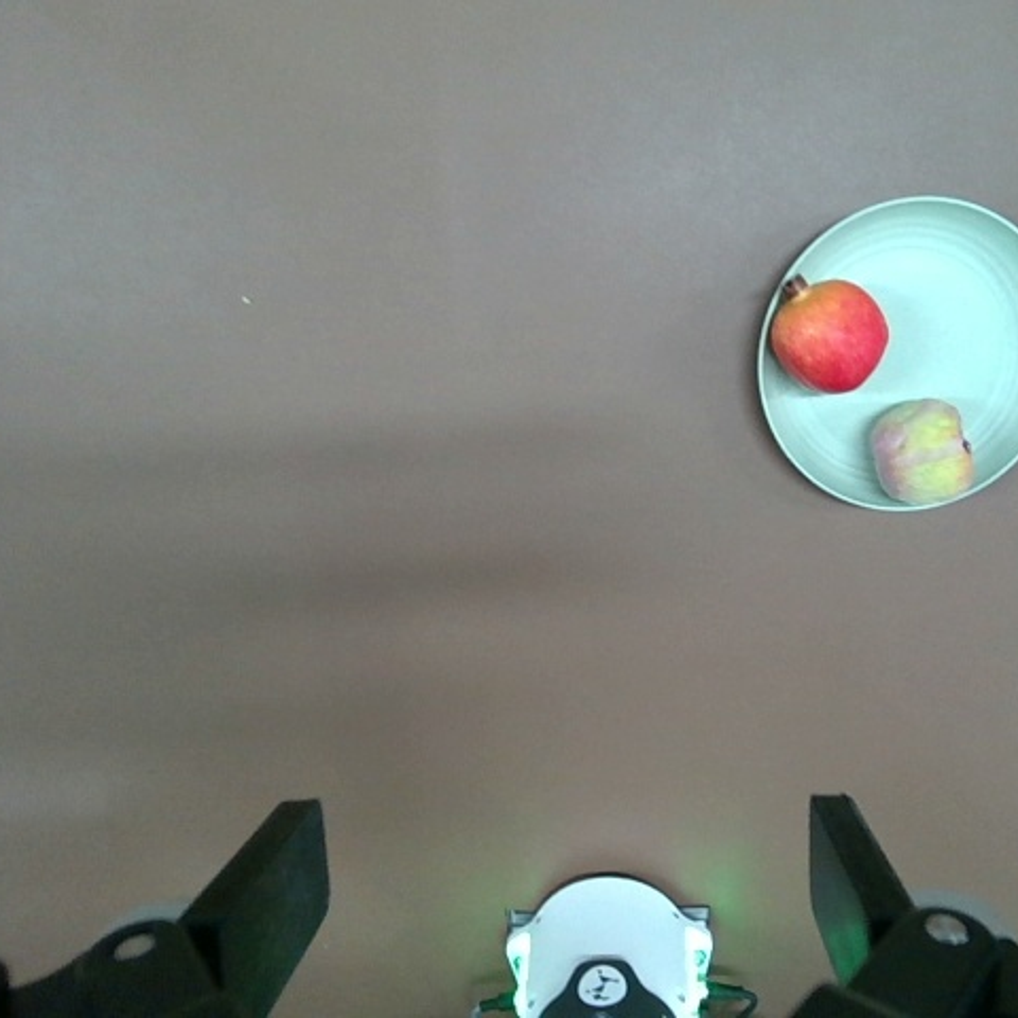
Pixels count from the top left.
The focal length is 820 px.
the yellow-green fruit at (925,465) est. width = 6.1 cm
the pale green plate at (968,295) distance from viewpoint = 60.1 cm
